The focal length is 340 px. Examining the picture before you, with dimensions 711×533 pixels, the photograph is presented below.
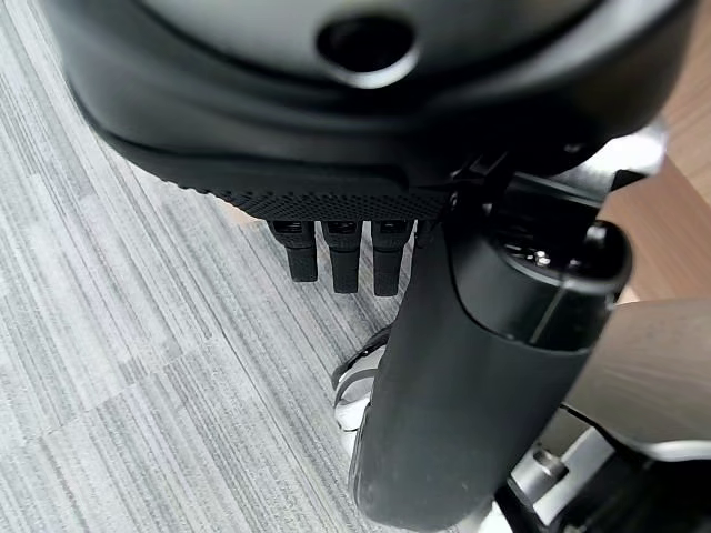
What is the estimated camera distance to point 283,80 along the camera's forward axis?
47 millimetres

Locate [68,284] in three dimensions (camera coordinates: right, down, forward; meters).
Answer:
(-0.521, 0.014, 0.572)

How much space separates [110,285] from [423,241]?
68.2 cm

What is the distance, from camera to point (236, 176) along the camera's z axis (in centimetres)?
6.3

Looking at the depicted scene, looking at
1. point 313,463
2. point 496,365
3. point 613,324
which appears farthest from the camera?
point 313,463

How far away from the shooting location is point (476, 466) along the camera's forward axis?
0.257 feet

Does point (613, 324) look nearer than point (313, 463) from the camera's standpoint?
Yes

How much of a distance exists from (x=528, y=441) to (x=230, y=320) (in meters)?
0.577

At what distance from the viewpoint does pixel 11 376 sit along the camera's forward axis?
1.744 feet

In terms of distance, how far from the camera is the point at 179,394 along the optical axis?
0.544m

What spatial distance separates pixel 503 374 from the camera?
6.1cm

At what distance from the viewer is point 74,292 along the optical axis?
1.869 feet

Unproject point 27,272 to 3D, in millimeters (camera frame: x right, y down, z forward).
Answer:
(-596, -7, 573)

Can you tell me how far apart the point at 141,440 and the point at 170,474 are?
71 mm

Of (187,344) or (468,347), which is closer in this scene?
(468,347)

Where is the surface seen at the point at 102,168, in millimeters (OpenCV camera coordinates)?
(-507, -204, 629)

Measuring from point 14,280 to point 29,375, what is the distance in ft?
0.552

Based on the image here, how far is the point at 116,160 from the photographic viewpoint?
0.635m

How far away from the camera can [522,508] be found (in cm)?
10.1

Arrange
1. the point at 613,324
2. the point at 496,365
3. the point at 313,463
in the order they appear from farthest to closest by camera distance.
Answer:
1. the point at 313,463
2. the point at 613,324
3. the point at 496,365

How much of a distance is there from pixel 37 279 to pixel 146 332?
0.216 meters

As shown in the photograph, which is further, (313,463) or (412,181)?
(313,463)

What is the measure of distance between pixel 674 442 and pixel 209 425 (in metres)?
0.598
